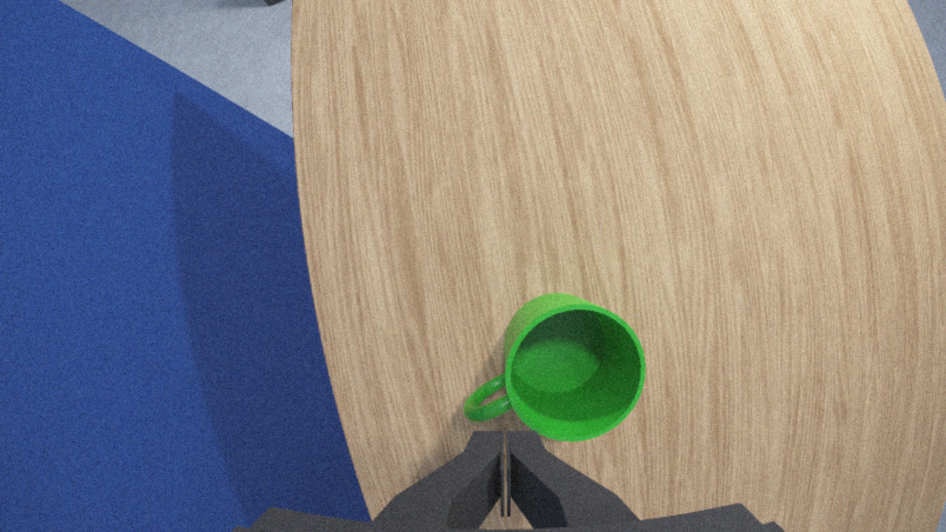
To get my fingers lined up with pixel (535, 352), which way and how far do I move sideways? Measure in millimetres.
25 mm right, more or less.

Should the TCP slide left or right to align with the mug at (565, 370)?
From what I can see, right.

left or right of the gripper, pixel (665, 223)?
Going by the photo, right.

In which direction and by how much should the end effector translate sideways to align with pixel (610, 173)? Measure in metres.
It comes to 0.085 m right.

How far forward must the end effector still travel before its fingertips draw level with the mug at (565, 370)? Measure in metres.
0.177 m ahead.

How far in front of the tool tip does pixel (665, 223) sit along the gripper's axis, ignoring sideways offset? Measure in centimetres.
Close to 18.0 cm.

